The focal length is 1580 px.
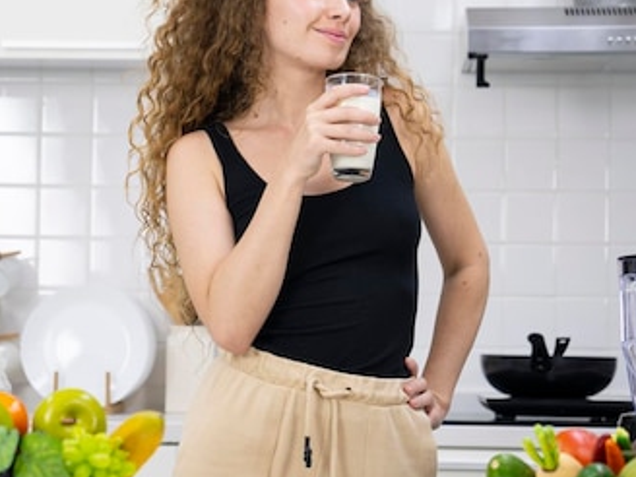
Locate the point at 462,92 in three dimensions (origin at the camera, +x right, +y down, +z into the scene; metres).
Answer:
(0.36, -0.36, 3.92)

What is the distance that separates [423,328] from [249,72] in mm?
1681

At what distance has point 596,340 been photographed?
3883 millimetres

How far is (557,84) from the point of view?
392cm

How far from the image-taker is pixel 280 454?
2171mm

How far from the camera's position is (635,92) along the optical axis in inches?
154

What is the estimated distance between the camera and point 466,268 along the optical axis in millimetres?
2488

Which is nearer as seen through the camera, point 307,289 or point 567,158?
point 307,289

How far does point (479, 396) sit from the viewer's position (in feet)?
12.2

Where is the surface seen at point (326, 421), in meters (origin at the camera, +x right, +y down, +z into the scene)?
(0.01, 0.25, 2.18)

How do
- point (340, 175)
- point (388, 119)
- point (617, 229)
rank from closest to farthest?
point (340, 175), point (388, 119), point (617, 229)

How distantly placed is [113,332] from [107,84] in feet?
2.09

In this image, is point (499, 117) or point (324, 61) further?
point (499, 117)

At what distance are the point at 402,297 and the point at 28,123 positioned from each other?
6.27ft

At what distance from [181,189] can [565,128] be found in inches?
73.9

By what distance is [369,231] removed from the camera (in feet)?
7.34

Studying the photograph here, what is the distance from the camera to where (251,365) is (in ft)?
7.29

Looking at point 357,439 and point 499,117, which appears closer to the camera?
point 357,439

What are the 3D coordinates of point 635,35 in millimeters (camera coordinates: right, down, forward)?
(697, -445, 3479)

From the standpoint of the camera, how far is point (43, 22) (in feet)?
11.8

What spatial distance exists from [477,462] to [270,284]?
1.33 meters

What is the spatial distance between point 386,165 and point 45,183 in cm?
182

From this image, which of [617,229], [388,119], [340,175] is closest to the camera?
[340,175]
